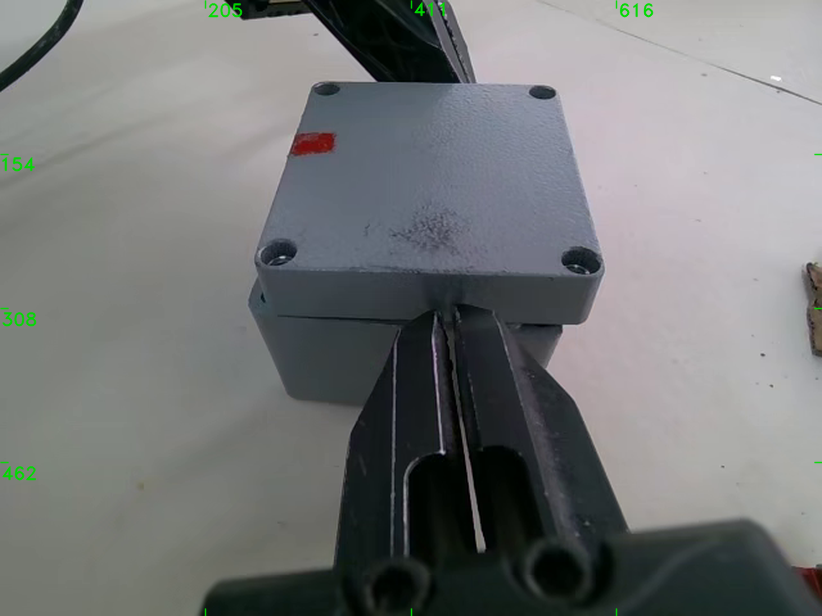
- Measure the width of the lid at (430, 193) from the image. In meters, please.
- 0.067 m
